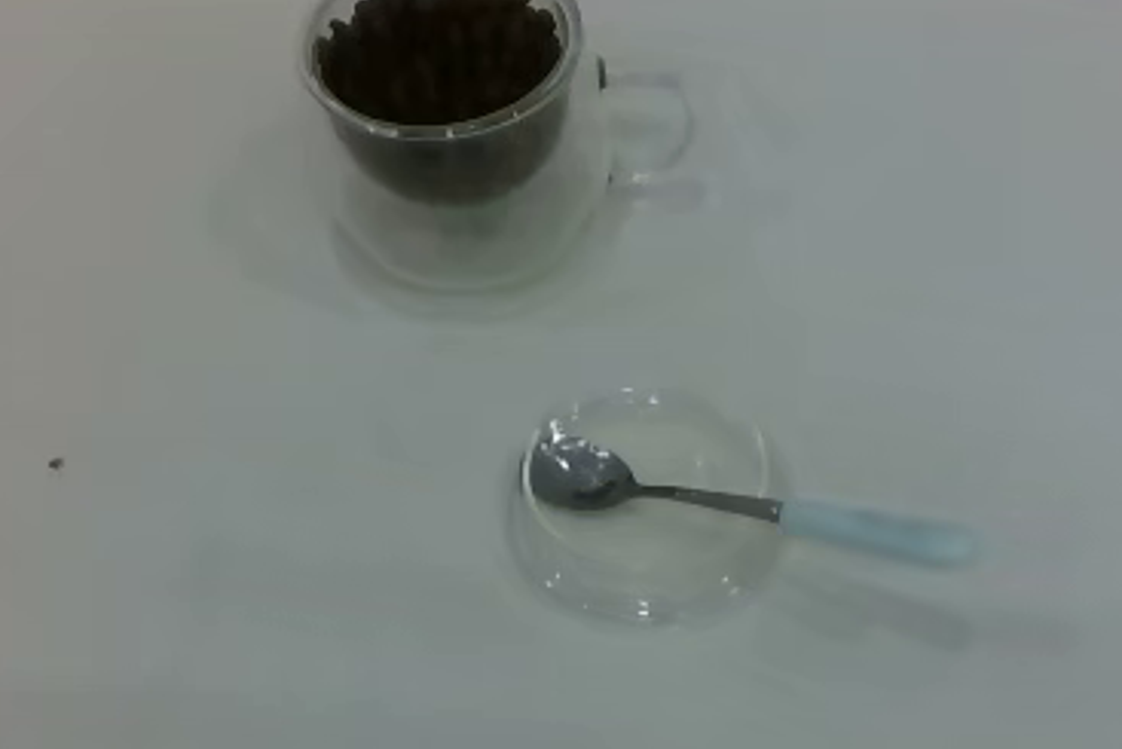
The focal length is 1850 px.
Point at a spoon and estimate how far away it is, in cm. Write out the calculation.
Pixel: (573, 472)
Endpoints: (531, 463), (962, 565)
Apparent span = sqrt((962 - 531)^2 + (565 - 463)^2) = 443 px
Actual span ≈ 13.4 cm
Depth = focal length * actual span / apparent span = 1850 * 13.4 / 443 = 56.0 cm
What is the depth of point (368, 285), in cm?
62.0
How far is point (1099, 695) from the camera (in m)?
0.528
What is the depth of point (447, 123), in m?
0.569
